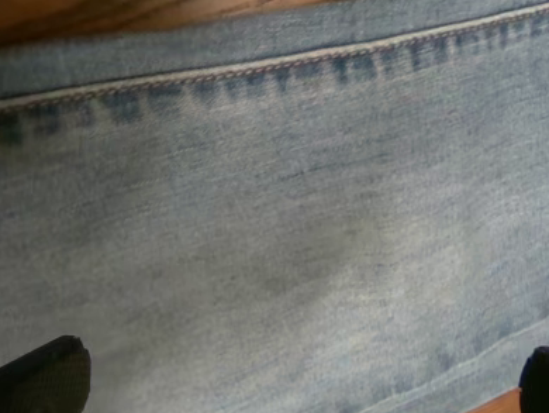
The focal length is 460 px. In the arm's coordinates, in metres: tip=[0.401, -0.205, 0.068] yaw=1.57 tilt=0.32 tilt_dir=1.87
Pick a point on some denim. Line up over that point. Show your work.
Denim: at (307, 230)
Going straight down, the gripper lands at: (242, 225)
Offset right in the picture: about 0.024 m
Offset up in the picture: about -0.005 m
Picture right, in the arm's axes = (cos(yaw), sin(yaw)) = (cos(1.57), sin(1.57)) = (0.001, 1.000)
Picture up, in the arm's axes = (-sin(yaw), cos(yaw)) = (-1.000, 0.001)
Move = offset right * picture right + offset up * picture up = 0.024 * (0.001, 1.000) + (-0.005) * (-1.000, 0.001) = (0.005, 0.024) m
Goal = tip + move = (0.401, -0.205) + (0.005, 0.024) = (0.406, -0.181) m
Distance to move = sqrt(0.005^2 + 0.024^2) = 0.025 m
Lined up already (within 0.02 m)? 0.025 >= 0.02, so no
